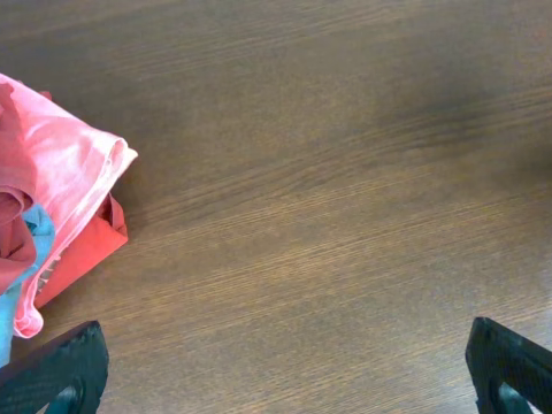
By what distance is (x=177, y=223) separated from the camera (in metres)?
0.350

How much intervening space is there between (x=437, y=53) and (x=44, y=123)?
39.3cm

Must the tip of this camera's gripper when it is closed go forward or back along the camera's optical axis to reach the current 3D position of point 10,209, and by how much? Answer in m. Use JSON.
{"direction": "forward", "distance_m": 0.151}

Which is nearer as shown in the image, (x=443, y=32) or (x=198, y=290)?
(x=198, y=290)

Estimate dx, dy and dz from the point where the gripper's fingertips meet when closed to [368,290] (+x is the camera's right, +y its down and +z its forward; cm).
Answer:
(7.7, 3.8, 22.5)

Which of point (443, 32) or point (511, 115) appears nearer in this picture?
point (511, 115)

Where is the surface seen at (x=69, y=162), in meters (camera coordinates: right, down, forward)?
(-0.165, -0.036, 0.304)

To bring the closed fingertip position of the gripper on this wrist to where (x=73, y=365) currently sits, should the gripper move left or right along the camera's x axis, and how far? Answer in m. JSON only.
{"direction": "left", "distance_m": 0.047}

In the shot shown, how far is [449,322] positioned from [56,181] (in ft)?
1.111

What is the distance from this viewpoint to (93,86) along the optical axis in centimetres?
40.7

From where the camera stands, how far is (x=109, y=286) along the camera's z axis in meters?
0.334

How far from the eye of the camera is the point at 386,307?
0.314 metres

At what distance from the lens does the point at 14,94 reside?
13.68 inches

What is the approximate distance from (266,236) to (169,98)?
0.601 ft

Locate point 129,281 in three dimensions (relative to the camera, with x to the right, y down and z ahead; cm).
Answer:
(-12.9, 6.6, 33.5)

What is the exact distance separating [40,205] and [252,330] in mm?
189

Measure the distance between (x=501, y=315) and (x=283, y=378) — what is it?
19.1 cm

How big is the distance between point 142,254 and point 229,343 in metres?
0.112

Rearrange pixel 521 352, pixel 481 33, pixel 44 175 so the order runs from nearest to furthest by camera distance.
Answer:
pixel 521 352
pixel 44 175
pixel 481 33

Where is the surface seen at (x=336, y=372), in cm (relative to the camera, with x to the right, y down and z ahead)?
(4.9, 13.4, 30.1)

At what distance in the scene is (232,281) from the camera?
0.329 m

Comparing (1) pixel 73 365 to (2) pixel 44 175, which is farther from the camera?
(2) pixel 44 175

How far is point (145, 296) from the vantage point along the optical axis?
329 millimetres

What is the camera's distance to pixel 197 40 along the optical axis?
41.9 cm

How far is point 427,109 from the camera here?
0.375 m

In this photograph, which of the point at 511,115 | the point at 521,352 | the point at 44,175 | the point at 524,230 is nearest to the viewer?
the point at 521,352

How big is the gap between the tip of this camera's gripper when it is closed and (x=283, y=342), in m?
0.229
